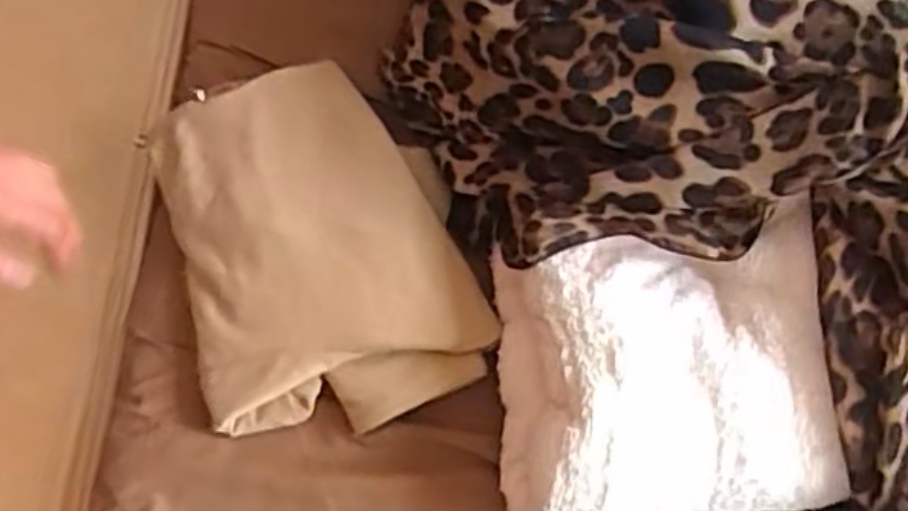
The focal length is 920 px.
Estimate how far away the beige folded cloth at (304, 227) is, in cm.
61.3
